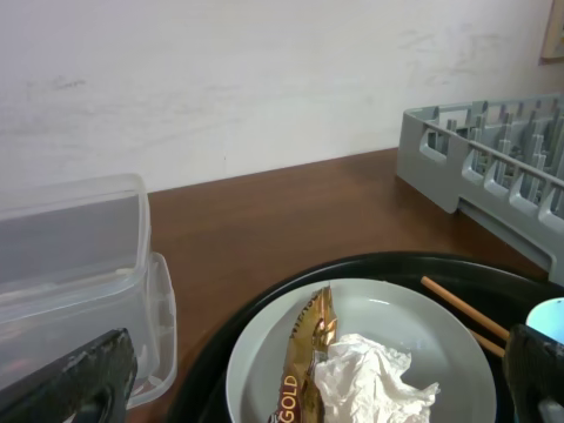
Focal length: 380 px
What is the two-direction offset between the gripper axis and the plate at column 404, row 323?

Right by 7.1 centimeters and down by 15.8 centimeters

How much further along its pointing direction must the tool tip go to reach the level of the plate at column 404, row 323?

Approximately 18.2 centimeters

